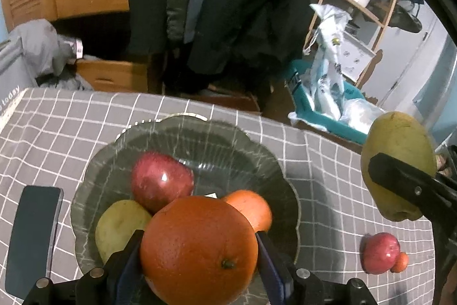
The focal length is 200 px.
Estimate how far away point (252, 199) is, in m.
0.200
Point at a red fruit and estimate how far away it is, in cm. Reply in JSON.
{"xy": [161, 179], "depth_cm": 18.8}
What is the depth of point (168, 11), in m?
0.353
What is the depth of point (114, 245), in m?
0.157
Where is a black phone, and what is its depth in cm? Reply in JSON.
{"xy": [34, 228], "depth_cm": 18.8}
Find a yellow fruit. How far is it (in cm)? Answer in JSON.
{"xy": [127, 216], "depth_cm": 17.4}
